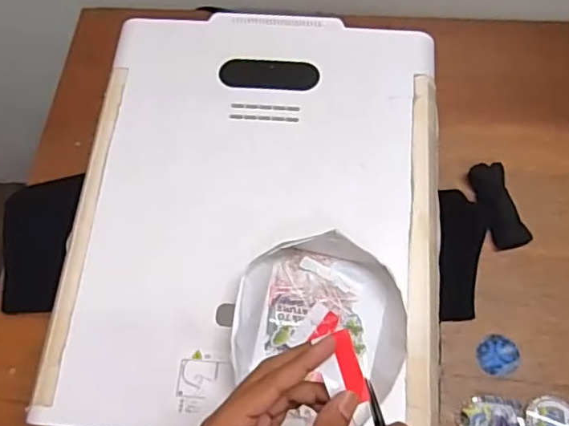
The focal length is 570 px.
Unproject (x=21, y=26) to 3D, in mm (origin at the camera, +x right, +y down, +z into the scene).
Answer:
(-901, -640, 1994)

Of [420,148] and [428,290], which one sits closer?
[428,290]

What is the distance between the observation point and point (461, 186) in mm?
817

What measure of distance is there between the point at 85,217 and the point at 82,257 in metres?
0.050

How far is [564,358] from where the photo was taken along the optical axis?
71.5 cm

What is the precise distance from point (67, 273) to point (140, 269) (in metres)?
0.085

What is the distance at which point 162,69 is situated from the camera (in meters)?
0.725

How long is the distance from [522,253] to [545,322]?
0.320 feet

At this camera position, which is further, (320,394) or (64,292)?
(64,292)

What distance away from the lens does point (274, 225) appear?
2.059ft

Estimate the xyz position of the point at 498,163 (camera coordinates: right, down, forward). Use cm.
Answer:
(30.6, -7.1, 80.4)

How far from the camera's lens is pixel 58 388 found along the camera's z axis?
0.571m

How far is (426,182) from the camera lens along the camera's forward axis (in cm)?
64.1

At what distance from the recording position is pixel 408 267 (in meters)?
0.599

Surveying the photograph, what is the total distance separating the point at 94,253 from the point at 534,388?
1.831 ft

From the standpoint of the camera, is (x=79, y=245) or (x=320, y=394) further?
(x=79, y=245)

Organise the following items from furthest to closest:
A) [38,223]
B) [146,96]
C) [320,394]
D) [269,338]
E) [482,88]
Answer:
[482,88] > [38,223] > [146,96] > [269,338] > [320,394]

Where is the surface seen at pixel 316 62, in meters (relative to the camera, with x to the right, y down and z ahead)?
(0.040, -0.187, 0.709)

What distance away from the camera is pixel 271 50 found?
0.721 m

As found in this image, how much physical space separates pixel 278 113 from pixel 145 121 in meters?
0.158

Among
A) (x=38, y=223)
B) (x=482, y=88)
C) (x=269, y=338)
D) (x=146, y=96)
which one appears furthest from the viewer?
(x=482, y=88)

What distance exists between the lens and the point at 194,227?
2.066ft

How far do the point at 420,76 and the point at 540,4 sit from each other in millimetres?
465
